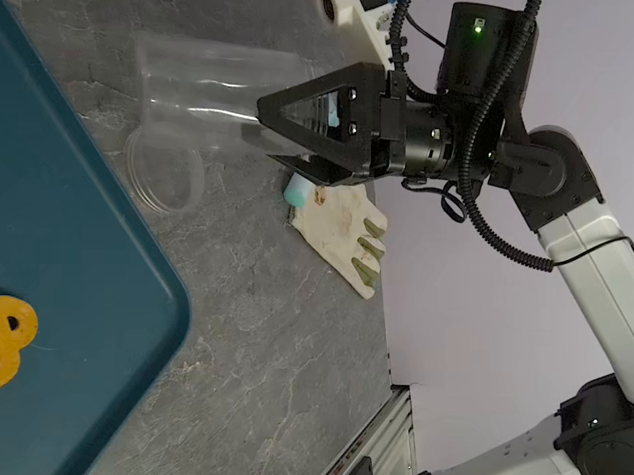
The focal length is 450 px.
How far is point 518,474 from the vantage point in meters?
0.397

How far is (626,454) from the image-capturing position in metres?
0.328

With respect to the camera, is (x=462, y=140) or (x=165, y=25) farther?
(x=165, y=25)

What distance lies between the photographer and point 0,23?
0.938 feet

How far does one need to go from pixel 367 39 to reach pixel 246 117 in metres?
0.096

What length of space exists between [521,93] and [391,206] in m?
0.500

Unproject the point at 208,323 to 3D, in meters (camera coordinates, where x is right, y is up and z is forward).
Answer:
(-0.093, -0.073, 0.406)

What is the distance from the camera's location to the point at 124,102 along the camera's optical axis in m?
0.357

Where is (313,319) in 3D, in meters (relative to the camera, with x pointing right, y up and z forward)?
(-0.002, -0.098, 0.561)

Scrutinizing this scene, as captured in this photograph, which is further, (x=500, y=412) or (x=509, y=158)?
(x=500, y=412)

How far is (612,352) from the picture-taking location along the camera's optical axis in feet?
1.082

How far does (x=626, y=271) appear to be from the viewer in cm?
31.5

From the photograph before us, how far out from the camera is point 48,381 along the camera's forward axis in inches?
11.15

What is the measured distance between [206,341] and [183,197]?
0.116 meters

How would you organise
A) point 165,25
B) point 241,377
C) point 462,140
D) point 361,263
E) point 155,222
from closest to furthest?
point 462,140 → point 155,222 → point 165,25 → point 241,377 → point 361,263

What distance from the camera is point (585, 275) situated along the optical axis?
1.073ft

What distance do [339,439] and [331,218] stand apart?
28.1cm

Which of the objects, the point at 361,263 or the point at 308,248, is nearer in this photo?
the point at 308,248

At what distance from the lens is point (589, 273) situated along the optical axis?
0.325 m

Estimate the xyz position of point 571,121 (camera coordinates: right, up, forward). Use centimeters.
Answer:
(39.1, 16.5, 67.8)

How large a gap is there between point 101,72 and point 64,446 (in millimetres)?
233

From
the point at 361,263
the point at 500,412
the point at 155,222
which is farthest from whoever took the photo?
the point at 500,412

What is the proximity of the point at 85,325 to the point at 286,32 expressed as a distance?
0.389 meters
